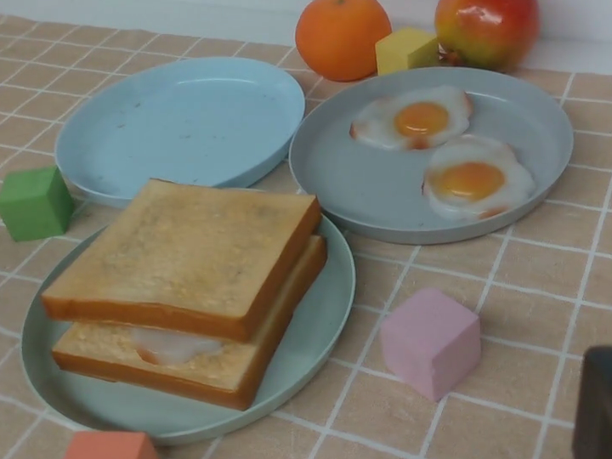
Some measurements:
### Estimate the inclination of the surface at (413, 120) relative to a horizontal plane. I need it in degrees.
8°

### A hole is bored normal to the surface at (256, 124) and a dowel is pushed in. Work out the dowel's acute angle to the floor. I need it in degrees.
89°

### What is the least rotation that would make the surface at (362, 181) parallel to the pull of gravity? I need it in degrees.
88°

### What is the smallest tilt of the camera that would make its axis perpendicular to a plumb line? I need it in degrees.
41°

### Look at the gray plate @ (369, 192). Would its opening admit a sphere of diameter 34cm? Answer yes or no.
no

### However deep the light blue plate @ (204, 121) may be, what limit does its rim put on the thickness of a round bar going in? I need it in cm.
17cm

